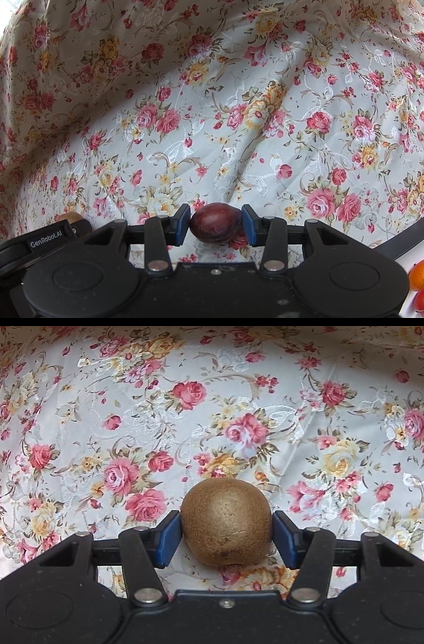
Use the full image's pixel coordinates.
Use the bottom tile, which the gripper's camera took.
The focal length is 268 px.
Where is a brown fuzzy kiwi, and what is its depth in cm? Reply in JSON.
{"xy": [226, 522], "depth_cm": 12.3}
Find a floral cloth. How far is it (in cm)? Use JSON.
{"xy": [190, 393], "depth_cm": 19.6}
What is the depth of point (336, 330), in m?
0.193
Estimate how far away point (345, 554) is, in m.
0.093
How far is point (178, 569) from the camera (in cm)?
16.9
